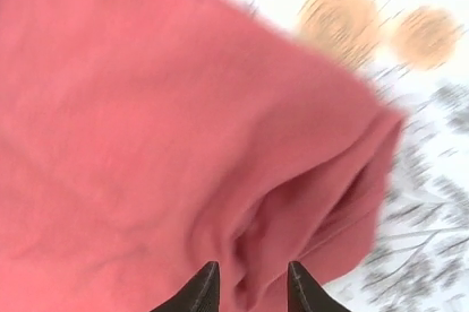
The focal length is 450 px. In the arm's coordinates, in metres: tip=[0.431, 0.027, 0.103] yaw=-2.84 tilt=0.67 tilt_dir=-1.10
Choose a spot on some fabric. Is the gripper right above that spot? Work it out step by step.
Fabric: pixel (105, 132)
Spot straight below the gripper: (272, 226)
Gap right in the image ≈ -0.088 m
Gap up in the image ≈ 0.044 m
Image right, in the arm's axes = (cos(yaw), sin(yaw)) = (cos(-2.84), sin(-2.84)) = (-0.955, -0.297)
Image up, in the arm's axes = (-sin(yaw), cos(yaw)) = (0.297, -0.955)
Move = gap right × image right + gap up × image up = -0.088 × (-0.955, -0.297) + 0.044 × (0.297, -0.955) = (0.097, -0.016) m
New position = tip + move = (0.431, 0.027) + (0.097, -0.016) = (0.528, 0.011) m
Distance to move = √(0.097² + (-0.016)²) = 0.098 m
Lined up (within 0.02 m)? 0.098 ≥ 0.02, so no
